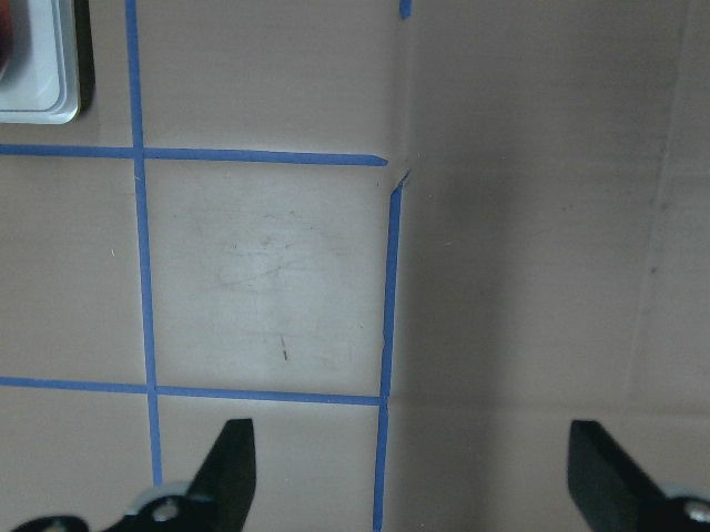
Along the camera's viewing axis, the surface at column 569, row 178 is 0.443 m out.
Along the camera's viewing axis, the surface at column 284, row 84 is 0.426 m out.
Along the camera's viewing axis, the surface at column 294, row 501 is 0.535 m out.
